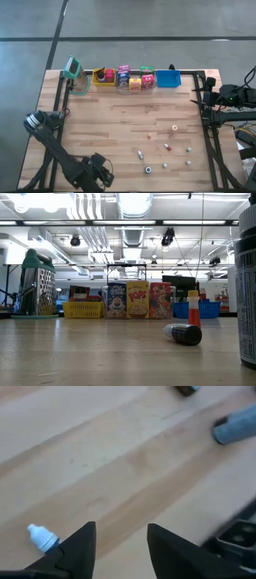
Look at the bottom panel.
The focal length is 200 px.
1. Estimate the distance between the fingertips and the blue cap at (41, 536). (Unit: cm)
The blue cap at (41, 536) is 8.5 centimeters away.
